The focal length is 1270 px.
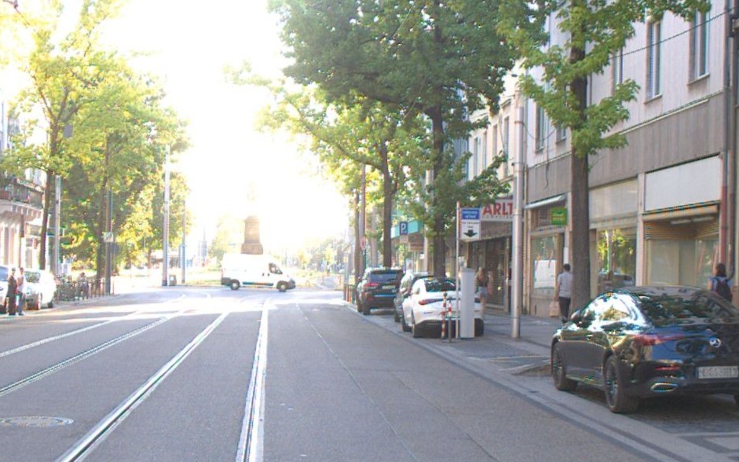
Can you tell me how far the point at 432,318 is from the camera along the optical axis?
106ft

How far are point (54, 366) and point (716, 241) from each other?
18.3 meters

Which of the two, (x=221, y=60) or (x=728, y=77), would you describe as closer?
(x=728, y=77)

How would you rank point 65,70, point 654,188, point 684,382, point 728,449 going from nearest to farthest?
point 728,449 → point 684,382 → point 654,188 → point 65,70

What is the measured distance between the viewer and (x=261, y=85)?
54.3 m

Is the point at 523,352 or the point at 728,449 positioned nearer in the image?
the point at 728,449

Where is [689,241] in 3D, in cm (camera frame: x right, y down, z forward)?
(792, 26, 3200)

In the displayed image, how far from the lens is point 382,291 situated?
49867mm

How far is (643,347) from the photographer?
14.6 meters

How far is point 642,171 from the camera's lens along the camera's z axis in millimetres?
32081

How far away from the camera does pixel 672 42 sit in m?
29.8

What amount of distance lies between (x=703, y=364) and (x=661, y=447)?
2424 millimetres

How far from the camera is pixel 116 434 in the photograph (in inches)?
456

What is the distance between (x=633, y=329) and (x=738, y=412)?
150 cm

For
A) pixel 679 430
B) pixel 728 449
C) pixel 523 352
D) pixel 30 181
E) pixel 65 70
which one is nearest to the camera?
pixel 728 449

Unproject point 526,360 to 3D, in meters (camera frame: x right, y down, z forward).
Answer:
(2.91, 2.28, 23.66)

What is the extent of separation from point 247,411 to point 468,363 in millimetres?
9890

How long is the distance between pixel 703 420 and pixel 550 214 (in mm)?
31954

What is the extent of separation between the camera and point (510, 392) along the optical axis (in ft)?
56.8

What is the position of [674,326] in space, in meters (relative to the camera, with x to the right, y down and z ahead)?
(3.47, 1.04, 14.61)

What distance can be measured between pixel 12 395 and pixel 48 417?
7.25ft

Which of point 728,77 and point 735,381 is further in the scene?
point 728,77

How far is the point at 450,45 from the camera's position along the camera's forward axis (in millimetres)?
40289
